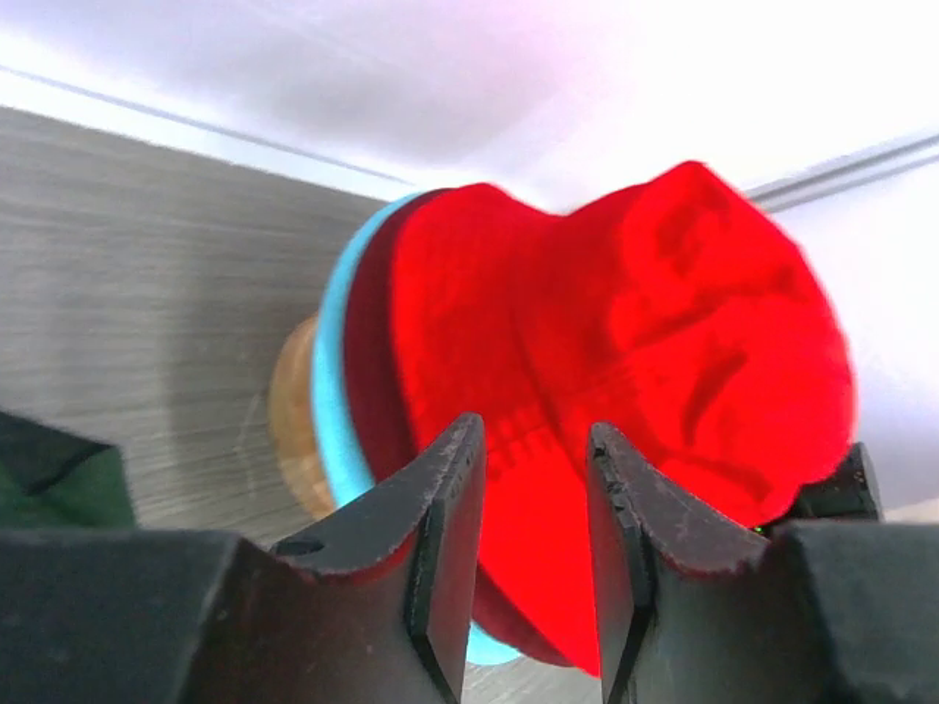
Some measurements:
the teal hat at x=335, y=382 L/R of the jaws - left
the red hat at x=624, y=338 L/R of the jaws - right
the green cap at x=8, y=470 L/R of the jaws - left
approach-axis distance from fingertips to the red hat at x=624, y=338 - 3 inches
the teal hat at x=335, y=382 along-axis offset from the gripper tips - 3 inches
